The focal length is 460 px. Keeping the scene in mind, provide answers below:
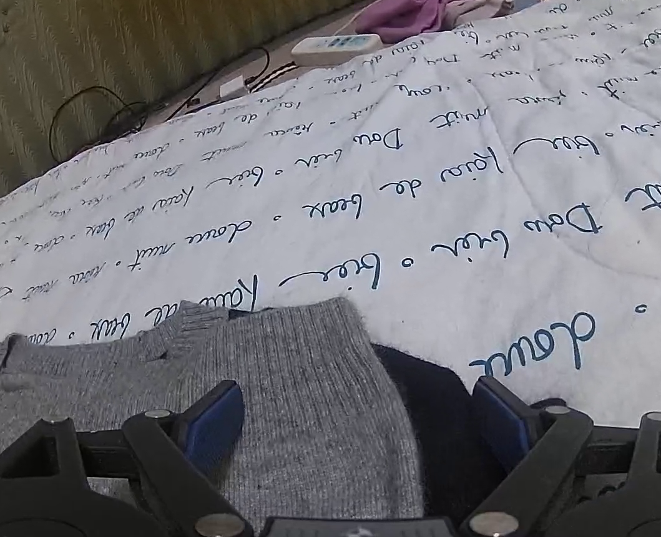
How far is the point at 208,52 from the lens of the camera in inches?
39.12

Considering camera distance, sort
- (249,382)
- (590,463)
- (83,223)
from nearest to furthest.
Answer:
(590,463)
(249,382)
(83,223)

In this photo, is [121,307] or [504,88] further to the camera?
[504,88]

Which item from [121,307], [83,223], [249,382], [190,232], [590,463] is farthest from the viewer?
[83,223]

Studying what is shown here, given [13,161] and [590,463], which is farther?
[13,161]

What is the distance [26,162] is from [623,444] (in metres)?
1.03

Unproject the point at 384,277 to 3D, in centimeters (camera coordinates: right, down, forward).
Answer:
(2.4, 0.4, 20.5)

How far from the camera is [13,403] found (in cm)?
21.3

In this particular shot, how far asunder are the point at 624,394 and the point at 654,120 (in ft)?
0.64

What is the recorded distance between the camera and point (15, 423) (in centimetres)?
19.1

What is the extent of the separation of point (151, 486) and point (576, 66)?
0.38 m

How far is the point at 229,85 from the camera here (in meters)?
0.75

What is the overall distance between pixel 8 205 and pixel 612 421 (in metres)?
0.75

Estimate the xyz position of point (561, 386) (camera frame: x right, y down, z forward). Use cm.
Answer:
(7.3, 3.7, 13.2)

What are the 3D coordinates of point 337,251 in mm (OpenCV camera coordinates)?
(3, -8, 231)

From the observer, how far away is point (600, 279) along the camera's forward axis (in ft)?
0.52

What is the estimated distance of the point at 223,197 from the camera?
32.3 centimetres

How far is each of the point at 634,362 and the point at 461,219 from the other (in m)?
0.11

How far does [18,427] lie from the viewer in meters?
0.18

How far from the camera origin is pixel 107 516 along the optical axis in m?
0.05

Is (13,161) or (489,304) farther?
(13,161)

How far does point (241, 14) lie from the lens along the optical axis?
1013 mm

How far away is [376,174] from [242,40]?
3.104 feet
